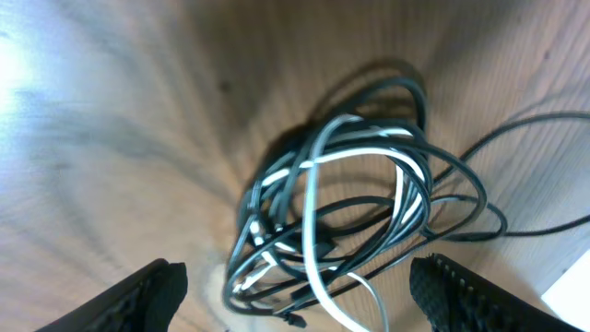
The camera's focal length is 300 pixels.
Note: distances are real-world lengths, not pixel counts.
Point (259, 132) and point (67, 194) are 8.1cm apart.
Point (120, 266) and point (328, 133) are 13.0cm apart.
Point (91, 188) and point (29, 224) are 3.0cm apart.
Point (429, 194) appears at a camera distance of 17.3cm.
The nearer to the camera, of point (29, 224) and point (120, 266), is point (29, 224).
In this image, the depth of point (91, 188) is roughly 12.1cm.
